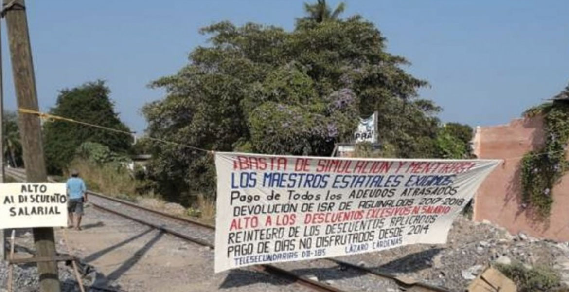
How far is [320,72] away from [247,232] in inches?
729

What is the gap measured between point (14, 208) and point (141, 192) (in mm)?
30989

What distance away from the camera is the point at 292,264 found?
1208 centimetres

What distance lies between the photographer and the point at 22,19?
6609mm

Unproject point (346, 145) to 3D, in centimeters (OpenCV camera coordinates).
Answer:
(174, -1, 1827)

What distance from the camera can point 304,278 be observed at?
1020cm

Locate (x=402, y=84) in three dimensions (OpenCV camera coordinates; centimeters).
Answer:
(530, -275, 2906)

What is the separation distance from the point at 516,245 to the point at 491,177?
4377 millimetres

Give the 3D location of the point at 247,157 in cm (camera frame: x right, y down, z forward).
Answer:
(-51, 17, 907)

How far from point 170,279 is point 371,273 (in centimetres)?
341

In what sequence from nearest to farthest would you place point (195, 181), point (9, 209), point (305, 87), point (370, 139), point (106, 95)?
1. point (9, 209)
2. point (370, 139)
3. point (305, 87)
4. point (195, 181)
5. point (106, 95)

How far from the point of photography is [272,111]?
73.1ft

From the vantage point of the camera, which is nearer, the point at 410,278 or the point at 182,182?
the point at 410,278

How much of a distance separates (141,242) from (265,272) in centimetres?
527

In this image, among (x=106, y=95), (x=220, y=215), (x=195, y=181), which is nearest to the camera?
(x=220, y=215)

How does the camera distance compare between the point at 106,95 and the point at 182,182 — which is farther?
the point at 106,95

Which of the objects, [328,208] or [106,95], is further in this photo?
[106,95]

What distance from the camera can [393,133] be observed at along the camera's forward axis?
87.4 feet

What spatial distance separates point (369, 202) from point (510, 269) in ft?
7.86

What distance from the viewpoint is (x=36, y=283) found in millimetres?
8992

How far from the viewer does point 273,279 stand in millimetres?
10555

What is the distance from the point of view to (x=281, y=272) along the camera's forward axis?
35.2ft

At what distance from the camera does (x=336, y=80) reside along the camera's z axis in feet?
89.1
